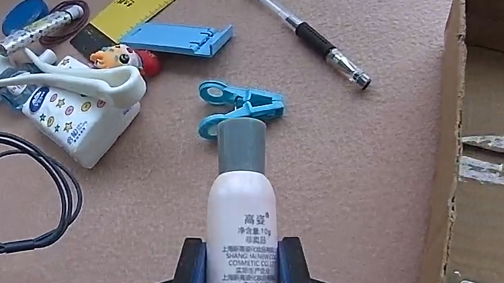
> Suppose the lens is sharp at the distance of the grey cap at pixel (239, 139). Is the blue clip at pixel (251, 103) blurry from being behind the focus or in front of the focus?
behind the focus
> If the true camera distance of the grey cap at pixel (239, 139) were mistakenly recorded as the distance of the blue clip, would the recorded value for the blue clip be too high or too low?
too low
